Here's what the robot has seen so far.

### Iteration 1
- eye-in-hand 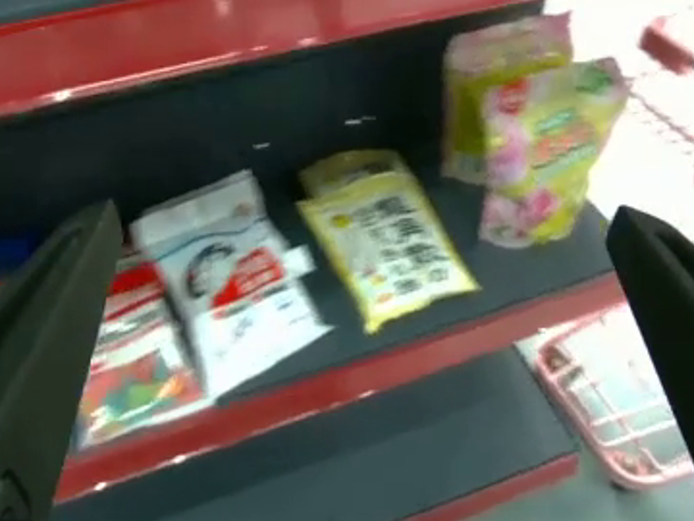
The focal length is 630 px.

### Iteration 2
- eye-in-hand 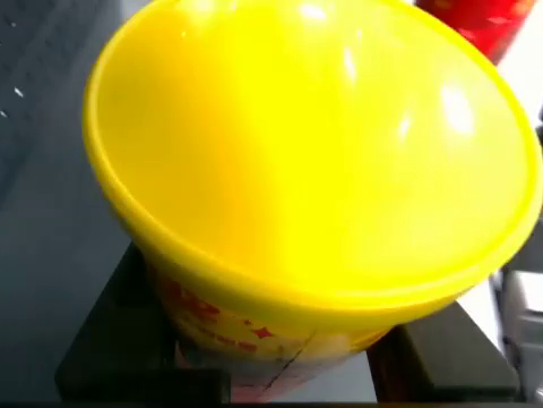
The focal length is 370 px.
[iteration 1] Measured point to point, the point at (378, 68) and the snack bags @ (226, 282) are 13 in apart.
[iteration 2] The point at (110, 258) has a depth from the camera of 10 in.
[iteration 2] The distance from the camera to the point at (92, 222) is 11 in.
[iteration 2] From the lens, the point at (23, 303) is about 9 in away.
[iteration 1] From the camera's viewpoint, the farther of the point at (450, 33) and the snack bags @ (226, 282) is the point at (450, 33).
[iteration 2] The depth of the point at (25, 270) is 10 in.
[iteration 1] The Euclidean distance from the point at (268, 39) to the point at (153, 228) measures 16 in.
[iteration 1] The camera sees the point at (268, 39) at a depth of 13 in.
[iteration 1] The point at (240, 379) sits 24 in from the camera.
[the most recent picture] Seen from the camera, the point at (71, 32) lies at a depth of 15 in.
